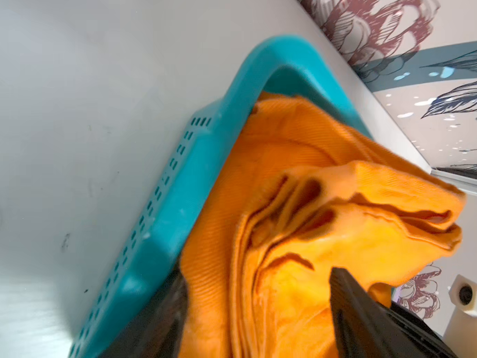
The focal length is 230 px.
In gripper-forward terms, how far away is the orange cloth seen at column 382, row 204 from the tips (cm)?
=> 5.5 cm.
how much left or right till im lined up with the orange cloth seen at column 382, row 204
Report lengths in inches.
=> 3.1 in to the right.
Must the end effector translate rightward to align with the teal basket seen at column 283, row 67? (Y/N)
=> Y.
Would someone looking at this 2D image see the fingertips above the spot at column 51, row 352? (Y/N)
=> Y.
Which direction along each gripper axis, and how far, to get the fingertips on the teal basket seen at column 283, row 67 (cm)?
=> 1.2 cm to the right, 6.8 cm up, 6.1 cm forward.
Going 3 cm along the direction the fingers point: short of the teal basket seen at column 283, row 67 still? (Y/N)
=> Y.
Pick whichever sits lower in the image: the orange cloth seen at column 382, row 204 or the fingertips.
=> The fingertips.
